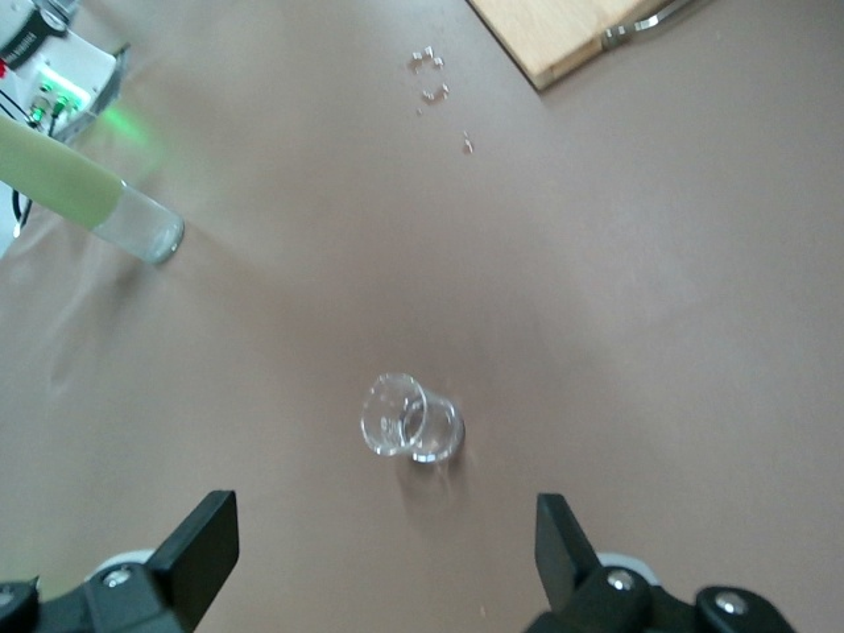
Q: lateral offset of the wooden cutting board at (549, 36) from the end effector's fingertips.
120 millimeters to the right.

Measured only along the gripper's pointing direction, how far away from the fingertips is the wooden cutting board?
302 millimeters.

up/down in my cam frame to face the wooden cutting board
Up.

